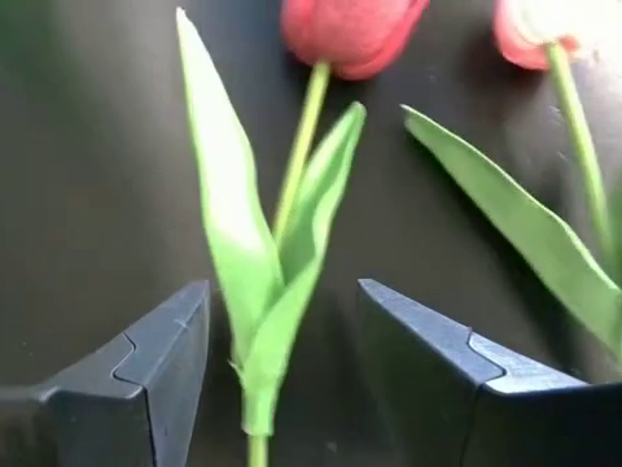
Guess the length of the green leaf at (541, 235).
Estimated 6.9cm.
